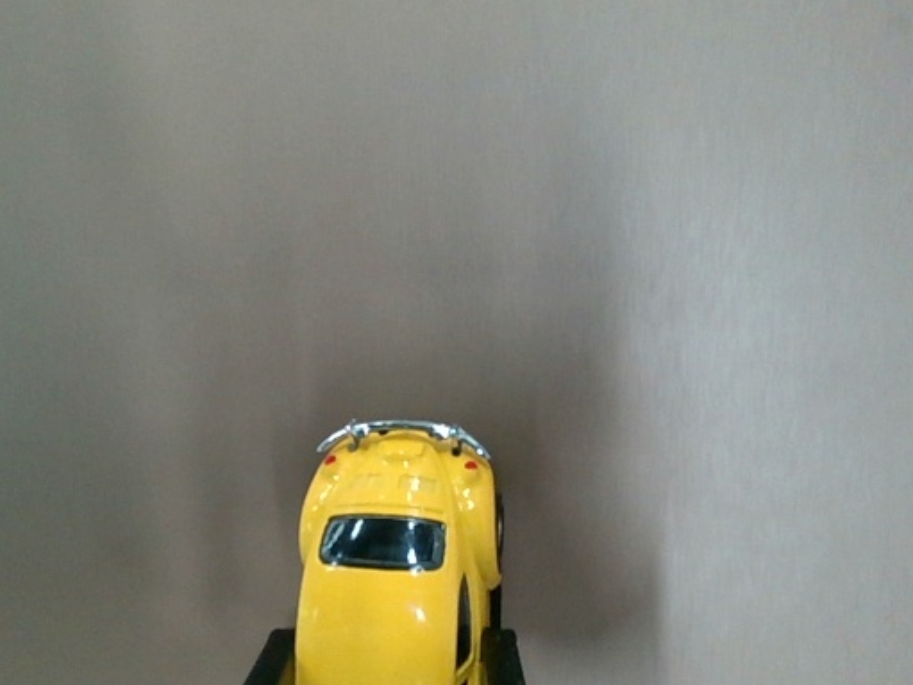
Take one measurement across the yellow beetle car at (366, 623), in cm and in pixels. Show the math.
Real size ≈ 3.9 cm
Edge pixels: (298, 621), (485, 627)
Apparent size = sqrt((485 - 298)^2 + (627 - 621)^2) = 187 px
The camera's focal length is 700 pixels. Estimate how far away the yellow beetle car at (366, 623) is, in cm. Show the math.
Depth = focal length * real size / apparent size = 700 * 3.9 / 187 = 14.6 cm
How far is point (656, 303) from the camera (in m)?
0.158
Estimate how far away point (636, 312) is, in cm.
15.9
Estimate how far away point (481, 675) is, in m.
0.146
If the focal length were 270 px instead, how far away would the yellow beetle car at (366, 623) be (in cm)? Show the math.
Depth = focal length * real size / apparent size = 270 * 3.9 / 187 = 5.6 cm
